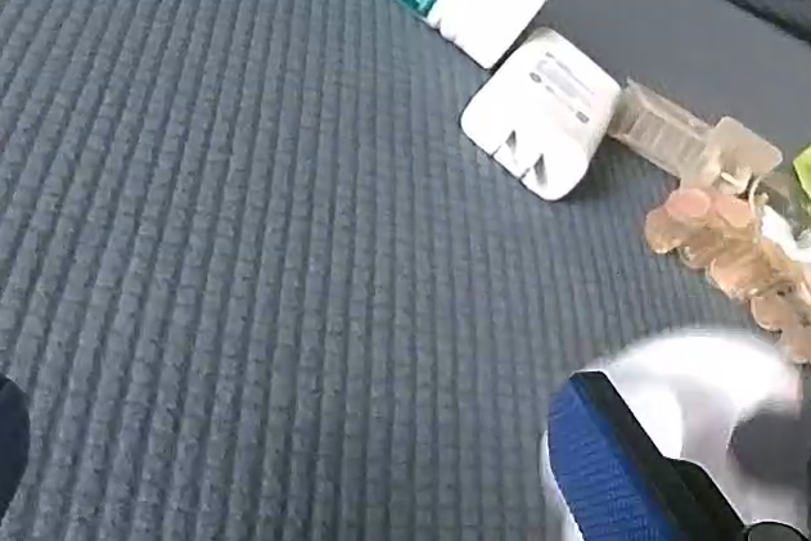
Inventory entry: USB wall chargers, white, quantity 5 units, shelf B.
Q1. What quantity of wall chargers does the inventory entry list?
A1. 5 units

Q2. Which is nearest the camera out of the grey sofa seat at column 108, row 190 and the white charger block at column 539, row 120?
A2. The grey sofa seat.

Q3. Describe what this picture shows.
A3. A white plug adapter, a clear plastic piece, some orange-pink translucent items and a blurry white object lie on a ribbed grey fabric surface, with a blue and black gripper finger in the lower right.

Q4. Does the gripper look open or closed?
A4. It looks open.

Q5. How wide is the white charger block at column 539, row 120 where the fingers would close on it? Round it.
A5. 0.04 m.

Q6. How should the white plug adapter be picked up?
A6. Grip it by the sides of its white body and keep clear of the metal prongs.

